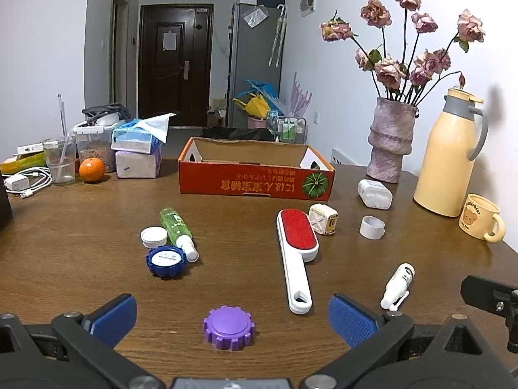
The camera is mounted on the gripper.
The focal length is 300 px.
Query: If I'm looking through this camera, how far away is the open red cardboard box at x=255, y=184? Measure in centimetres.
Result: roughly 61.0 centimetres
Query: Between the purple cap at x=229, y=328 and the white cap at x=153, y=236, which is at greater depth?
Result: the white cap
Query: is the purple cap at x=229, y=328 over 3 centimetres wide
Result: yes
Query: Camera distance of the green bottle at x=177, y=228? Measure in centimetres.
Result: roughly 43.9 centimetres
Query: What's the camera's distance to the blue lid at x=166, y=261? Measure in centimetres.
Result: roughly 38.2 centimetres
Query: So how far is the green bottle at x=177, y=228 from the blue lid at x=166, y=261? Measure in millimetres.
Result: roughly 71 millimetres
